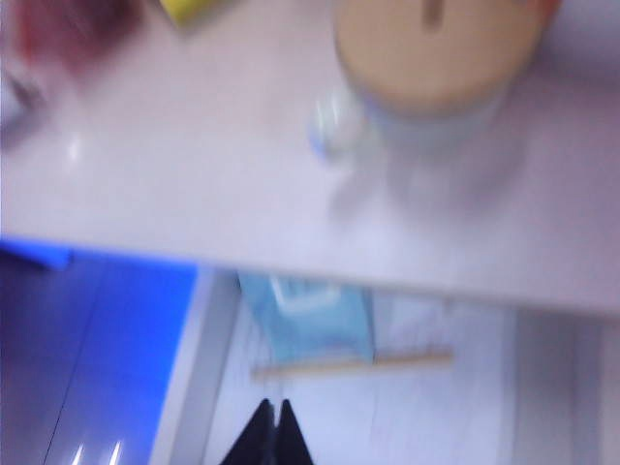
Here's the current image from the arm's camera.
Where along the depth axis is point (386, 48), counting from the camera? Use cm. ~22.2 centimeters
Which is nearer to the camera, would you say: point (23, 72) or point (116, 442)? point (23, 72)
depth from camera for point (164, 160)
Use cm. ~34.2 centimeters
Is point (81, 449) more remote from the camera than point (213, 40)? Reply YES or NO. YES
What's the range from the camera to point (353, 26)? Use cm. ~23.0 centimeters
